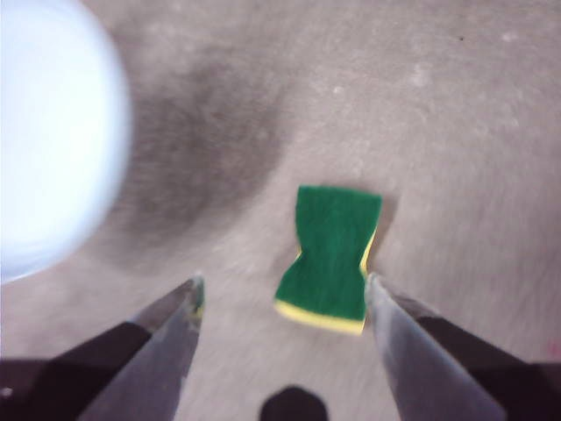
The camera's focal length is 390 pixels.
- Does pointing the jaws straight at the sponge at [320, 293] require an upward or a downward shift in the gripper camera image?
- down
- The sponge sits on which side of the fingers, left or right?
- right
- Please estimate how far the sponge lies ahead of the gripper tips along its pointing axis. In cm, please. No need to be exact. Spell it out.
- thirteen centimetres
